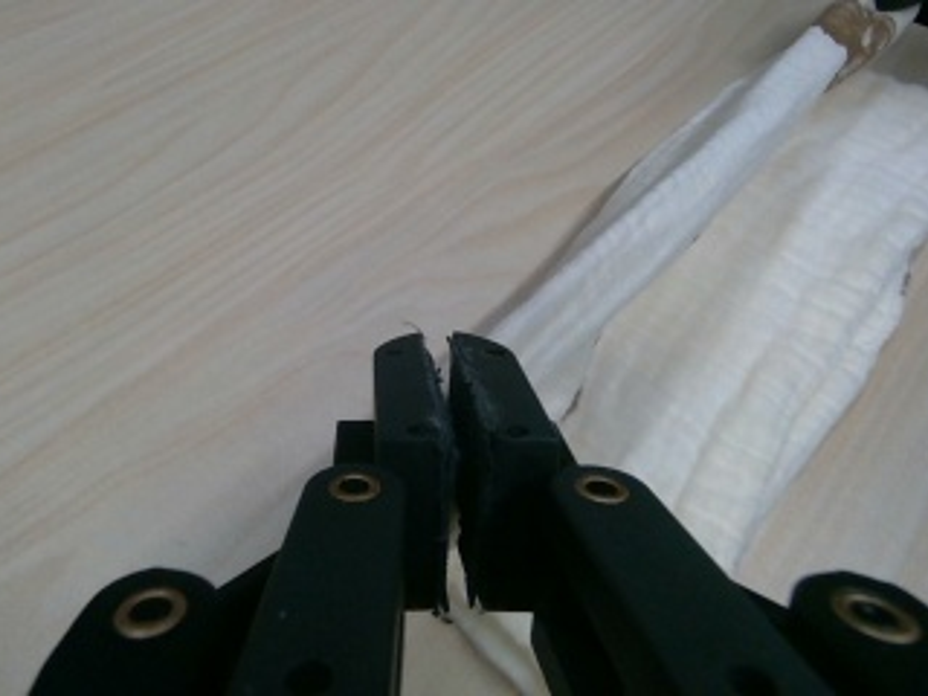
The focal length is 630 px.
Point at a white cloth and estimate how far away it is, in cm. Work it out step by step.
Location: (738, 320)
Edges: (630, 173), (877, 352)
Size in pixels = √((877 − 630)² + (352 − 173)²) = 305 px
Actual size ≈ 9.9 cm
Distance from the camera = focal length × actual size ÷ size in pixels = 630 × 9.9 ÷ 305 = 20.4 cm
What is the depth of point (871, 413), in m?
0.183
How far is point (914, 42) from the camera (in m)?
0.294
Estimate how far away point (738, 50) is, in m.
0.290
